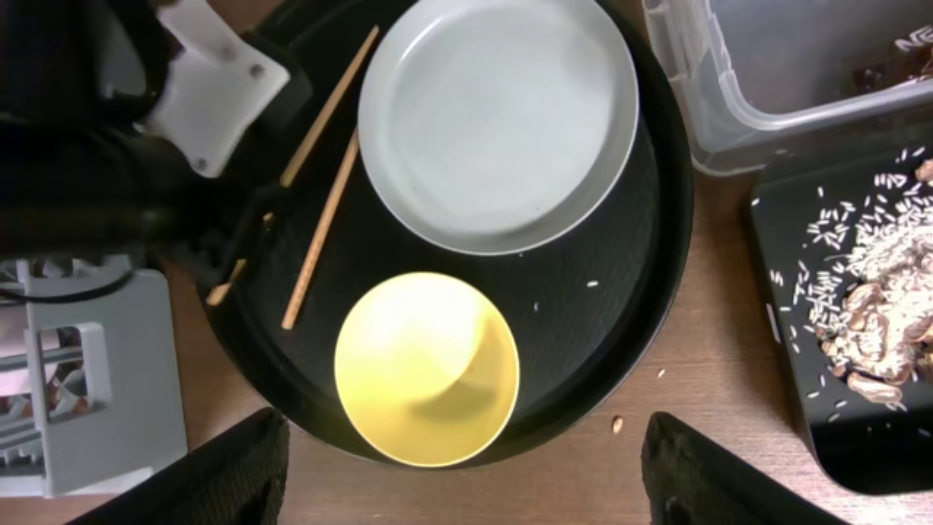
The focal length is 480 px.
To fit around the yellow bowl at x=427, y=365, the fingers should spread 11.8 cm.
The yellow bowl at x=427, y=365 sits 32.9 cm from the camera.
